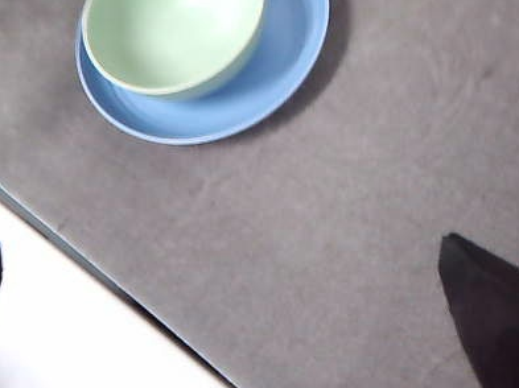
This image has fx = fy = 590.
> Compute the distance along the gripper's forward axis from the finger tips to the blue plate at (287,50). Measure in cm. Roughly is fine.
32 cm
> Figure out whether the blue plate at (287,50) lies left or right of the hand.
right
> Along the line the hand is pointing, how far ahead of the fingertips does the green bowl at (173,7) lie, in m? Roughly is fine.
0.37 m
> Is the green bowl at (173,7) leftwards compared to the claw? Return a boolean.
true
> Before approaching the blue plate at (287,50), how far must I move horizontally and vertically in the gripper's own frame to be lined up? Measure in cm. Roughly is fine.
right: 5 cm and down: 4 cm
